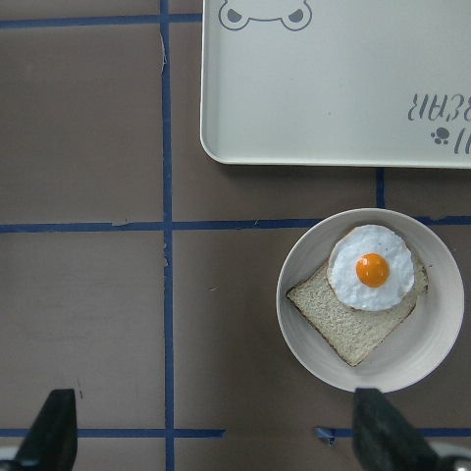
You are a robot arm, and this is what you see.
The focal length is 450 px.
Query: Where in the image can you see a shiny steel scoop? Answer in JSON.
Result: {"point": null}
